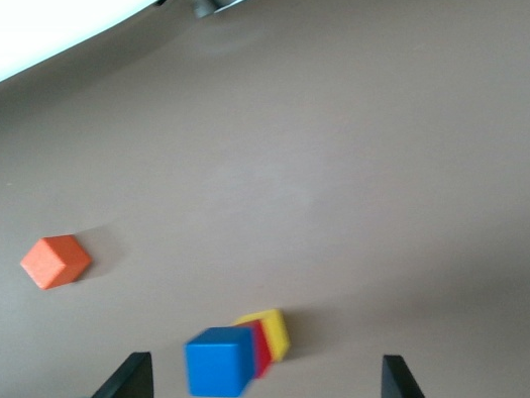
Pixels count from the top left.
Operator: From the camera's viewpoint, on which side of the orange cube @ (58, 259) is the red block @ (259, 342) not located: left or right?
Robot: left
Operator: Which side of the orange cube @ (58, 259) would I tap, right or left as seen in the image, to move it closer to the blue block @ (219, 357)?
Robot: left
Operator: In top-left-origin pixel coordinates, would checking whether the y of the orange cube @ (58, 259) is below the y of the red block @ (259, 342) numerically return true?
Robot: yes
